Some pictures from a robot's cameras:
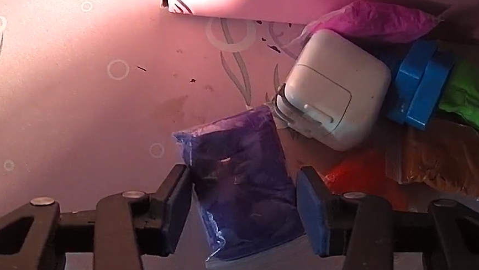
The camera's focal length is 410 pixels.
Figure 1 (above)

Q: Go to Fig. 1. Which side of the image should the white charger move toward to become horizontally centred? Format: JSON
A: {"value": "left"}
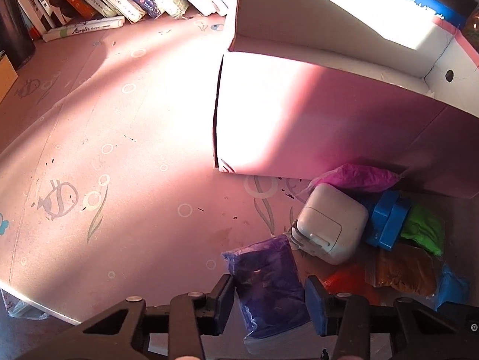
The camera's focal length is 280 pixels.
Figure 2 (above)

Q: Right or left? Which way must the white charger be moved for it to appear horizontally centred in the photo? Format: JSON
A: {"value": "left"}
